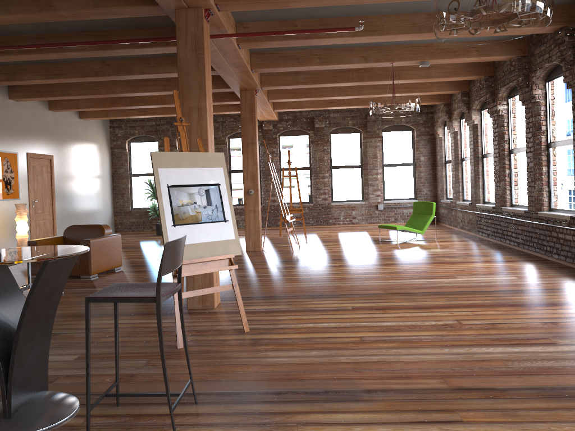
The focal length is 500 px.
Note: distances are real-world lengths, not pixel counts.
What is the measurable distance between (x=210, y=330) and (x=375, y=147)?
10.6 m

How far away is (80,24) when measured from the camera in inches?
249

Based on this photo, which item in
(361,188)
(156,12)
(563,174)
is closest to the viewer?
(156,12)

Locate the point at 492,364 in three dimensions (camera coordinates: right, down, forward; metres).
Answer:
(1.36, 1.14, 3.30)

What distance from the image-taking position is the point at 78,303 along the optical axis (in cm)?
560

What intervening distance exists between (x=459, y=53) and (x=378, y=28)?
205 centimetres

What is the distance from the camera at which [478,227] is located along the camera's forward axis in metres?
10.5

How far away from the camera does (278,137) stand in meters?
14.4

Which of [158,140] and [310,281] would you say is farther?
[158,140]

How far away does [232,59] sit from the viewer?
7.15 m

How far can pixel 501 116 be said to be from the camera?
30.0 feet

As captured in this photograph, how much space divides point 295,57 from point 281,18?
5.13ft

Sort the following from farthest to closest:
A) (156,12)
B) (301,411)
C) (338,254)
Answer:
(338,254)
(156,12)
(301,411)

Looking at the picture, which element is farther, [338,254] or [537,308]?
[338,254]

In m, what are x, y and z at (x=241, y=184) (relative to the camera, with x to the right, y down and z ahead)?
(-1.34, -0.22, 14.52)

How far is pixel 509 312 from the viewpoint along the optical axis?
454 cm

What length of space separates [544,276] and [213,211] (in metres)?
4.27

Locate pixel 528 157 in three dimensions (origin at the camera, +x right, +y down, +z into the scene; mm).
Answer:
(3857, -563, 7973)

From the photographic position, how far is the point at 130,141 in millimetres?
14660

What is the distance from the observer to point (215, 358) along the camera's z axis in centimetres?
363

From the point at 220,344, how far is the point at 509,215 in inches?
262

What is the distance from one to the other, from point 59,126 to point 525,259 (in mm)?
10157

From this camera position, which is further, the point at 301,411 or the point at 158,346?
the point at 158,346
